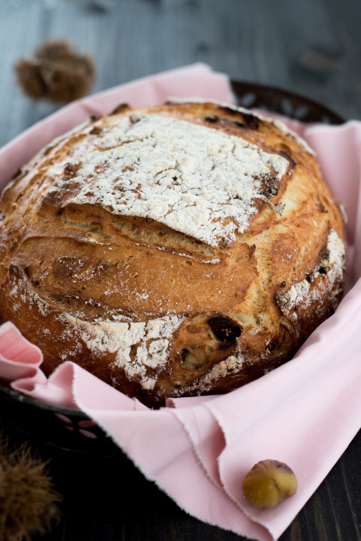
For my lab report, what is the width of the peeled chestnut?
2.6 centimeters, roughly.
